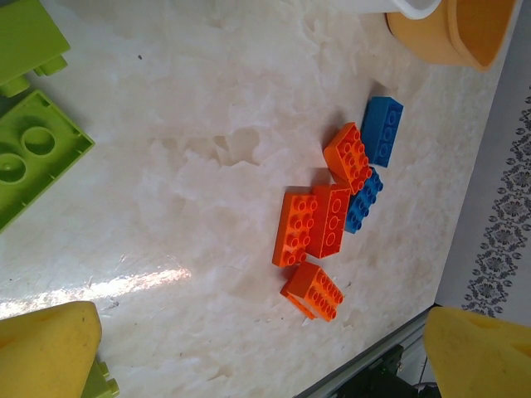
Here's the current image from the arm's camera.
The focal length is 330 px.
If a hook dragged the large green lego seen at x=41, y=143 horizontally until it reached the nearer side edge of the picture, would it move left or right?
Left.
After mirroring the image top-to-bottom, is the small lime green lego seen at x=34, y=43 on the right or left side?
Left.
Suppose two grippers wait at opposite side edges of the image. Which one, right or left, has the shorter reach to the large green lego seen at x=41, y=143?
Left.
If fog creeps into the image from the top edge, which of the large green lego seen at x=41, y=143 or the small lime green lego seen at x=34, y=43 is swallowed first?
The small lime green lego.
